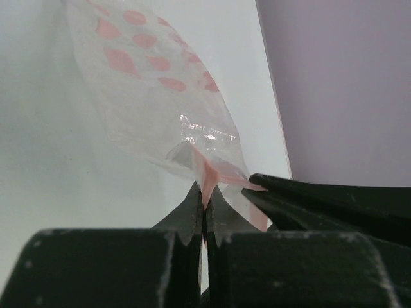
Is the spot at pixel (69,152) more in the foreground than the zip-top bag at (148,77)? Return JSON.
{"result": true}

hey which is further back, the spot at pixel (316,29) or the spot at pixel (23,241)
Return JSON.
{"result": "spot at pixel (316,29)"}

Need depth of the spot at pixel (249,16) from the camera. Give it in centimetres. Return JSON.
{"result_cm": 53.5}

In this picture, how far from the camera is the spot at pixel (83,190) (centimetres)? Return JSON.
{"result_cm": 29.6}

Which object has the greater depth, the spot at pixel (298,71) or the spot at pixel (380,283)? Return JSON.
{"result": "spot at pixel (298,71)"}

